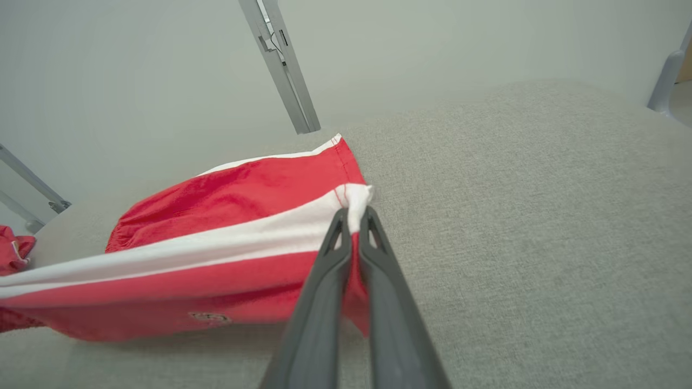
1. What's the z-distance of point (258, 175) from the camera? Use millimeters. A rough figure will do. Write numbers in words.
Three hundred forty-five millimetres.
2. Point (52, 193) further away than point (127, 359)? (Y/N)
Y.
3. Is the gap between the camera and point (186, 149) smaller than 1100 millimetres? (Y/N)
Y.
4. Where along the depth axis is point (301, 71), counting from the camera? Use millimeters. A rough figure will do. Write numbers in words.
Six hundred seventy-four millimetres.
5. How much farther into the scene does point (75, 109) lie than point (175, 270)? Use millimeters. A rough figure will do. Write numbers in words.
Six hundred eleven millimetres.
6. Distance of point (127, 359) relative to point (52, 193)? Use millimeters. A rough figure will do. Write numbers in words.
One thousand one hundred sixty-nine millimetres.
7. how far apart point (75, 109) and point (301, 71)
Use millimeters. A rough figure will do. Write numbers in words.
Six hundred seventy-nine millimetres.
8. Can you measure point (258, 175) to point (186, 149)? Use millimeters. A rough figure will do. Write numbers in words.
Six hundred twenty-three millimetres.
